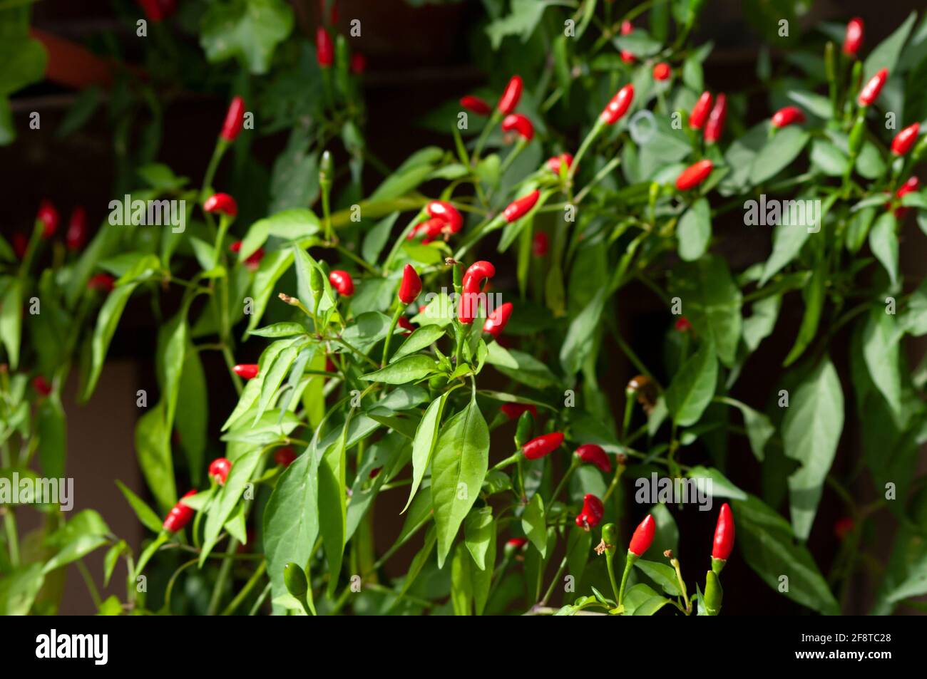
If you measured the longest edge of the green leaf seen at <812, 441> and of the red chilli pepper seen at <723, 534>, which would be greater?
the green leaf
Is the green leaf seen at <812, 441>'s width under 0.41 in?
nope
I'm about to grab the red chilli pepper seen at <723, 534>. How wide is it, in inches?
approximately 0.3 in
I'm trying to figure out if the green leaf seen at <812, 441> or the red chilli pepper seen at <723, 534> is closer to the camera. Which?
the red chilli pepper
